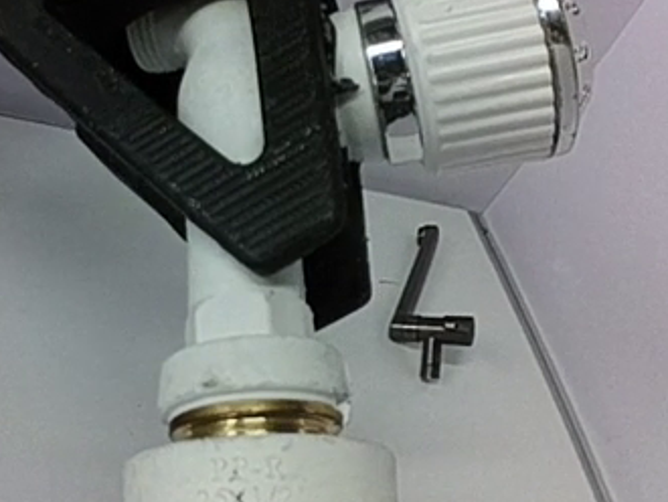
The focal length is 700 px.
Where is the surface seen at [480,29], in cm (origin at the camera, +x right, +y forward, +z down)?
(2.4, 10.6, -3.5)

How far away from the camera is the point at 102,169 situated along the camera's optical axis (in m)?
0.687

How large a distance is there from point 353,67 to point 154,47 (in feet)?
0.136

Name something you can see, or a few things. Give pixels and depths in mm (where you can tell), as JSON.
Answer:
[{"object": "dark metal crank-shaped bar", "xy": [430, 320], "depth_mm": 702}, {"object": "white water faucet", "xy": [233, 77]}, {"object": "brass ring", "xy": [258, 417]}]

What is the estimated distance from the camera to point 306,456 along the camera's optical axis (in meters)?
0.078

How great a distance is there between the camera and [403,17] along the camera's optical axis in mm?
109

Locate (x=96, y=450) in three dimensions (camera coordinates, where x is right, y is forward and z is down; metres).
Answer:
(-0.174, 0.485, 0.151)

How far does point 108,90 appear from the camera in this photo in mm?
107

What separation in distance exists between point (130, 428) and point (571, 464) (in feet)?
1.561

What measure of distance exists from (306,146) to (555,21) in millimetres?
46

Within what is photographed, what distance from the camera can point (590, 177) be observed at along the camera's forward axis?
0.847m

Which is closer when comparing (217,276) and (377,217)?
(217,276)

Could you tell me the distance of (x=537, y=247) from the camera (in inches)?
35.84

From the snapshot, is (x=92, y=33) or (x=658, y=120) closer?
(x=92, y=33)

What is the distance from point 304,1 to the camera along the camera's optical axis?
0.106 meters

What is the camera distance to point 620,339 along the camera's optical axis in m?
0.770

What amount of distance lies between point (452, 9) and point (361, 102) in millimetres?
21

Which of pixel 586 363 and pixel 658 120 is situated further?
pixel 586 363
